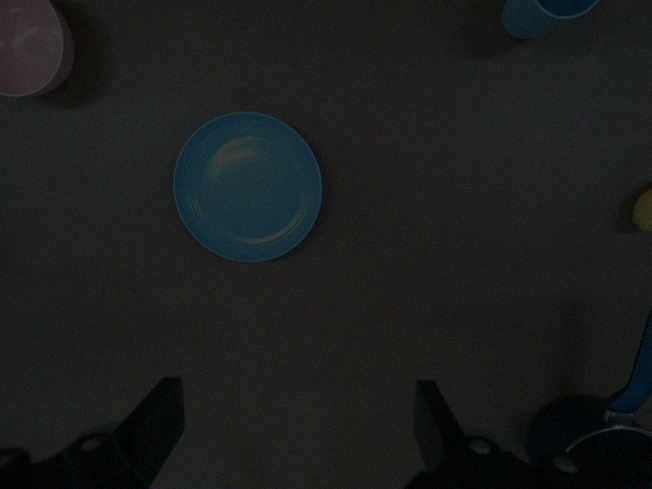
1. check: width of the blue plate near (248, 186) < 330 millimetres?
yes
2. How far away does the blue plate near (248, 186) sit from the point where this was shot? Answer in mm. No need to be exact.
543 millimetres
